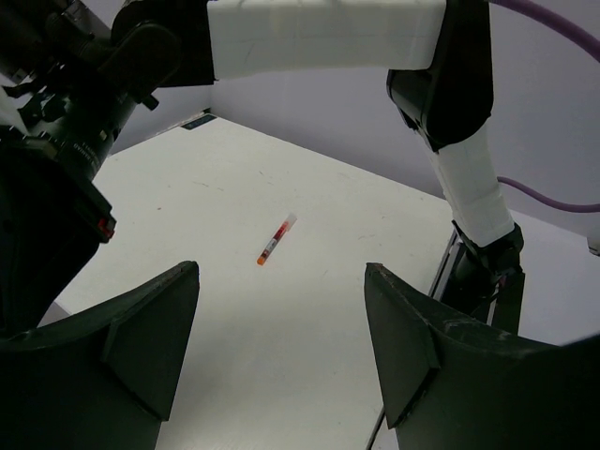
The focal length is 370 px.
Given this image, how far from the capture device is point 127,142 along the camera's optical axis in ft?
2.81

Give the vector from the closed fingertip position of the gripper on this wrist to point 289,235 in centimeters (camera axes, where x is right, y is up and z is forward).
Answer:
(-0.1, 0.4, 50.3)

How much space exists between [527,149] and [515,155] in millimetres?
23

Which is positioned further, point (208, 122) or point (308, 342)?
point (208, 122)

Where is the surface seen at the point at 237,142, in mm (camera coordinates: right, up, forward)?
(-135, 212, 899)

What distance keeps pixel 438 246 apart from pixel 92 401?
0.68m

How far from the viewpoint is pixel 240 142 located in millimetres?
896

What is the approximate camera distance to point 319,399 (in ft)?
1.43

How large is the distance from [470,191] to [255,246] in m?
0.34

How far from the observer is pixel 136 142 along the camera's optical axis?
87.7 centimetres

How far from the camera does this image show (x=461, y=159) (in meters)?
0.37

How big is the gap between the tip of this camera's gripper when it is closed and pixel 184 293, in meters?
0.04

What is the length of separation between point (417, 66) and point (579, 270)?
589 millimetres

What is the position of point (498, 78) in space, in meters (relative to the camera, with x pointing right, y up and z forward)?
(0.380, 0.278, 0.674)

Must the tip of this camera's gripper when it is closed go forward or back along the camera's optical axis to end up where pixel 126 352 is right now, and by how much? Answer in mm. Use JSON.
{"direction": "back", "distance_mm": 63}

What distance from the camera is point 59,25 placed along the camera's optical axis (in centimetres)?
23.4

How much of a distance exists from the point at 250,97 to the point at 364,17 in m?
0.75

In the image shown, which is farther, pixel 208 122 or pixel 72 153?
pixel 208 122

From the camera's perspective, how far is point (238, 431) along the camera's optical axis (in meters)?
0.40

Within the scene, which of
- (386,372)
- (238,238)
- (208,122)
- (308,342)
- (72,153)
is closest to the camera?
(386,372)

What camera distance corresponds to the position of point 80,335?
0.244ft

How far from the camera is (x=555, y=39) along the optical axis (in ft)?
1.98

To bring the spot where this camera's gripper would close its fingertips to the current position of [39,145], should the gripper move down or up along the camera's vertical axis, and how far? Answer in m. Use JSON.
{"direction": "up", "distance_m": 0.062}

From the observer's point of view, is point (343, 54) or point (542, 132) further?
point (542, 132)

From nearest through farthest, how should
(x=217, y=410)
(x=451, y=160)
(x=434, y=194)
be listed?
1. (x=451, y=160)
2. (x=217, y=410)
3. (x=434, y=194)

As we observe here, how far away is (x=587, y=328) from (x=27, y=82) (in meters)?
0.75

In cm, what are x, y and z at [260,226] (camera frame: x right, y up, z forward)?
(-5.9, 0.4, 66.5)
